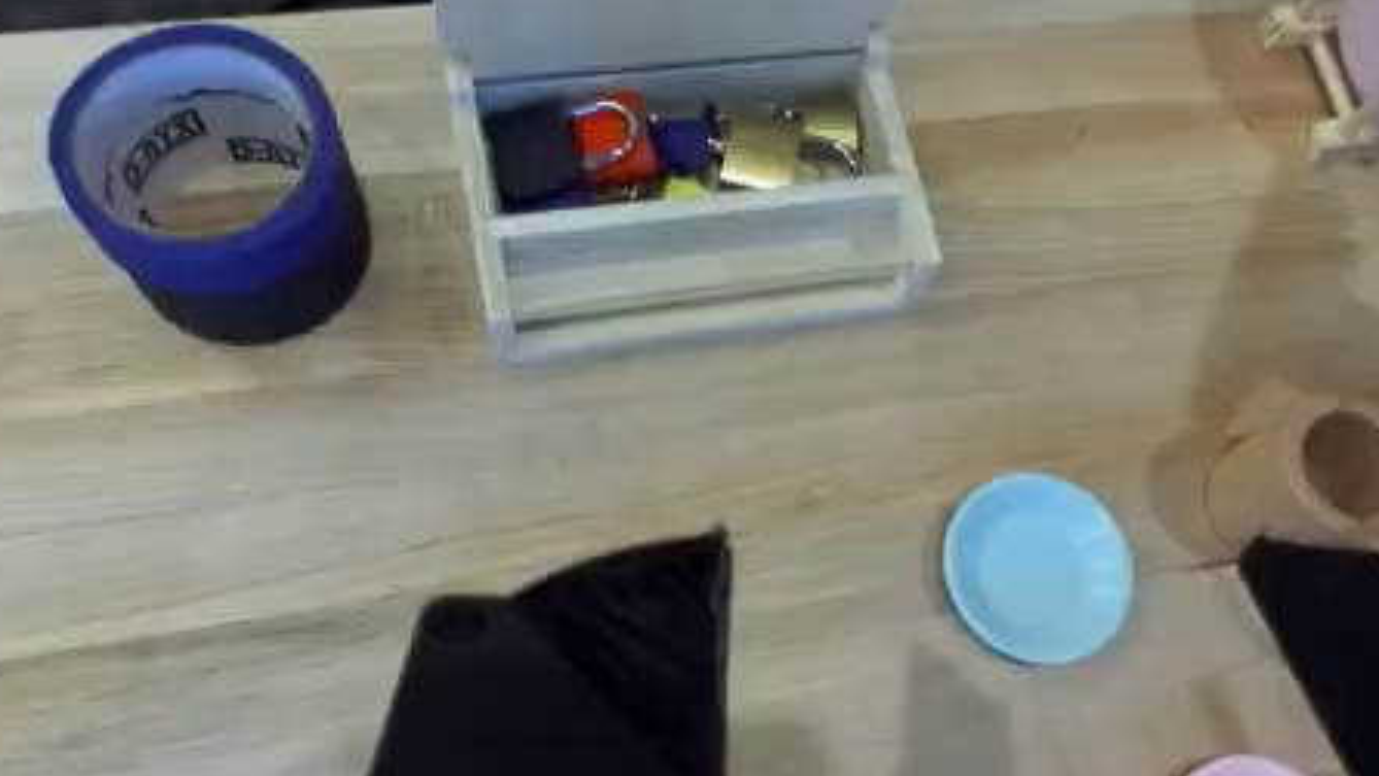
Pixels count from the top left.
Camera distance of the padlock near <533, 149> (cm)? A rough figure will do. 46 centimeters.
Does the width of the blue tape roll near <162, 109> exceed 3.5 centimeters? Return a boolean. True
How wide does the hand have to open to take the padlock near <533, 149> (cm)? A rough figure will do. 3 centimeters.
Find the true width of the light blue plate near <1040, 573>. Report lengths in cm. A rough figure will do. 8 centimeters.
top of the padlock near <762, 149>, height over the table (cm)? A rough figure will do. 3 centimeters.
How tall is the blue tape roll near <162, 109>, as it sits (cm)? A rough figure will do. 7 centimeters.
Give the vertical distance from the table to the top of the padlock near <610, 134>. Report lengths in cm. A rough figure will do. 4 centimeters.
